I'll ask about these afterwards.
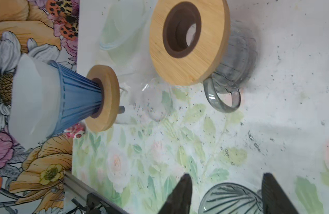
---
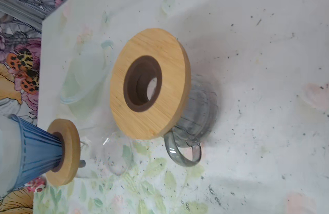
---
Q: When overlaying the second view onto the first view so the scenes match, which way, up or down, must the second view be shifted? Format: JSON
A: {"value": "up"}
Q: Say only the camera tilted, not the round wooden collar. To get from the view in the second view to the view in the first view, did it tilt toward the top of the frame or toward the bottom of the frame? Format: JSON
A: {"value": "toward the bottom of the frame"}
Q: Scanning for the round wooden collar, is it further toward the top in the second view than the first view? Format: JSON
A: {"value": "no"}
